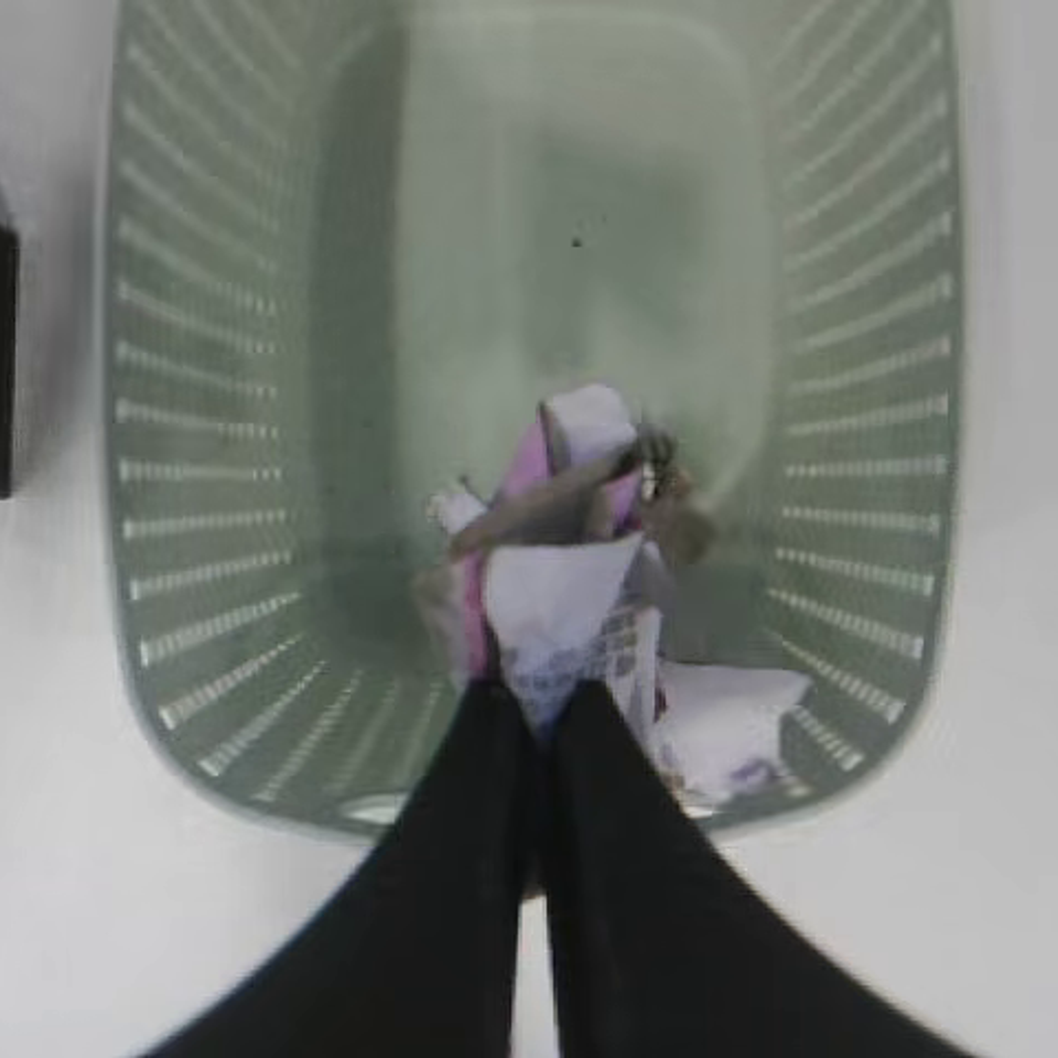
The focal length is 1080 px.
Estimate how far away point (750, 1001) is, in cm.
6.4
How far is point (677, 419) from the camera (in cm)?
28.5
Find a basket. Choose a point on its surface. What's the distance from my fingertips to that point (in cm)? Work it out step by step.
Where the fingertips would meet: at (530, 714), depth ≈ 12.1 cm
Basket: at (181, 532), depth ≈ 22.2 cm
Ahead = object depth − fingertip depth = 22.2 − 12.1 = 10.1 cm
Right of the fingertips ≈ -7.2 cm
Down from the fingertips ≈ -1.6 cm
Total distance = √(ahead² + right² + down²) = √(10.1² + (-7.2)² + (-1.6)²) = 12.5 cm
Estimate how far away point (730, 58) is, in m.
0.286
